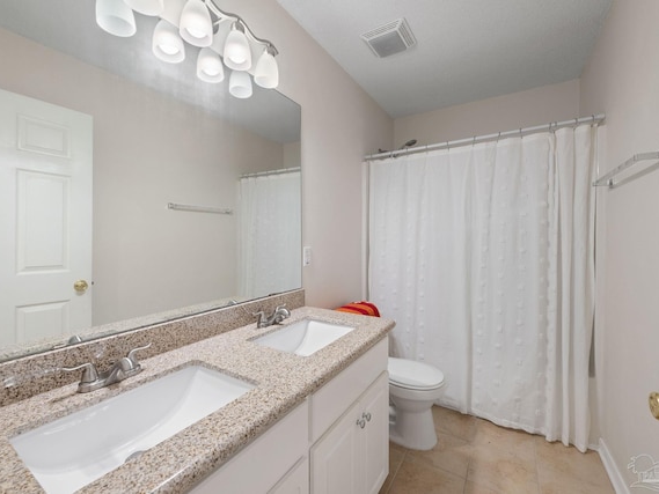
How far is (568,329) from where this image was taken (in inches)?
68.2

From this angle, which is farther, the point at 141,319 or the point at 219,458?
the point at 141,319

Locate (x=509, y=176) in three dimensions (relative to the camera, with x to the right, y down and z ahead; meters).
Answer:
(1.15, -0.45, 1.91)

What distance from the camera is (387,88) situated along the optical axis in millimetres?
2384

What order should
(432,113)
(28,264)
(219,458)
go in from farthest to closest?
1. (432,113)
2. (28,264)
3. (219,458)

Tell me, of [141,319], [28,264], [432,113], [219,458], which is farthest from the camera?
[432,113]

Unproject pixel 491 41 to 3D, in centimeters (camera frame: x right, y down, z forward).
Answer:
(100, -128, 184)

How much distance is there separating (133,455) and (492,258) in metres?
2.04

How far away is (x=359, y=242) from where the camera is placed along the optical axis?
2.41 m

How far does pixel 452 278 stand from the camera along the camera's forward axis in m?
2.10

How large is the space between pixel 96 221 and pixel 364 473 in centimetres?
134

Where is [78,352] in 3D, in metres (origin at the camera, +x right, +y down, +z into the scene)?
(-0.69, 0.29, 0.79)

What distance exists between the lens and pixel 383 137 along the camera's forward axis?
9.13ft

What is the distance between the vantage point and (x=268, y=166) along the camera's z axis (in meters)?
1.54

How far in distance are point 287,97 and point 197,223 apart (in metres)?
0.90

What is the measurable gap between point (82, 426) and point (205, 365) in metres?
0.30

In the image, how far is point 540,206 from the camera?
1.83m

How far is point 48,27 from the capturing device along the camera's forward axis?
80 centimetres

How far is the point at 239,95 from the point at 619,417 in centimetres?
240

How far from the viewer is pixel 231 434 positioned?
568 millimetres

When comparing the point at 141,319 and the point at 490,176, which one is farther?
the point at 490,176

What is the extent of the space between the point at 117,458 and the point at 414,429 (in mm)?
1582

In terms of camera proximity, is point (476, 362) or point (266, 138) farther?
point (476, 362)
